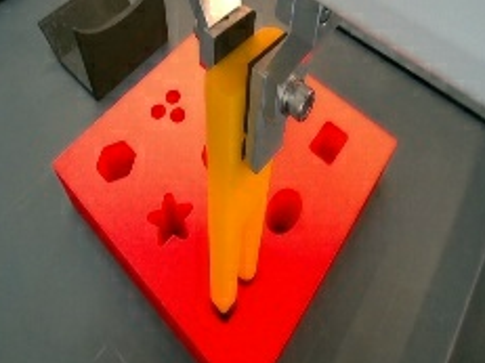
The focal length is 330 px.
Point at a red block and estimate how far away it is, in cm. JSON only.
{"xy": [137, 175], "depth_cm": 28.9}
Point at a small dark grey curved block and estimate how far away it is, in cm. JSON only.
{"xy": [99, 38], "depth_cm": 35.8}
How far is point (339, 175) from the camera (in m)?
0.291
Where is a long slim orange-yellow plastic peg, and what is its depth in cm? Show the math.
Location: (238, 196)
Opposite edges: (222, 311), (245, 39)
Apparent span = √((245 - 222)² + (311 - 39)²) = 273 px
Actual span ≈ 14.2 cm
Depth = focal length · actual span / apparent span = 330 · 14.2 / 273 = 17.2 cm
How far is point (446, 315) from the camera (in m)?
0.289
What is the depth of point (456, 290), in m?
0.299
